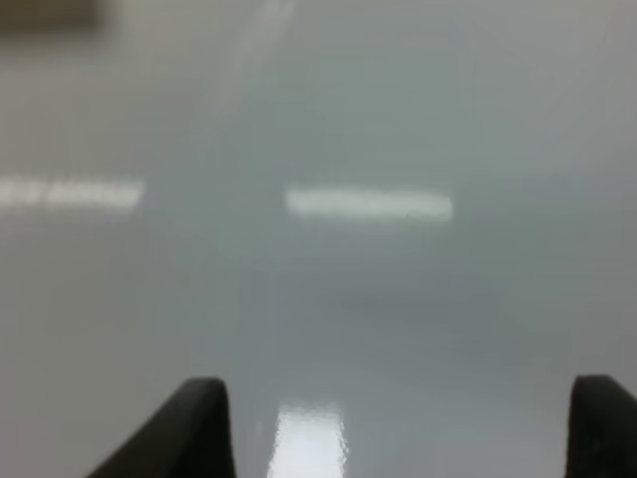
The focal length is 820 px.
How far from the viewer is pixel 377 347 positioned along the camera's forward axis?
35.4cm

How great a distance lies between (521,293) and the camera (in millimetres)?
350

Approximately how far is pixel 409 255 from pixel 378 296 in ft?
0.07

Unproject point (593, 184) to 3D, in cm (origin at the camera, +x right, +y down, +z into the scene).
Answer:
(11.8, -2.4, 34.9)

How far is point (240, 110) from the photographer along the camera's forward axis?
36.2 cm

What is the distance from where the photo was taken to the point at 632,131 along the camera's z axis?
13.72 inches

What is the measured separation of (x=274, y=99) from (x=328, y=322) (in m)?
0.10

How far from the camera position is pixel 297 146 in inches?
14.16

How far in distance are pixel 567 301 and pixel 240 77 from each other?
6.76 inches

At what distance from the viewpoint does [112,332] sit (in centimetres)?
36.3

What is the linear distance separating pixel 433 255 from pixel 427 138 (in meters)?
0.05

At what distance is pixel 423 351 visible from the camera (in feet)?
1.16

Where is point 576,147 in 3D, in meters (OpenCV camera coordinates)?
(0.112, -0.039, 0.350)

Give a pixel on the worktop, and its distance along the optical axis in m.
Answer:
(471, 105), 0.354 m

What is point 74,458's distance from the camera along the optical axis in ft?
0.33
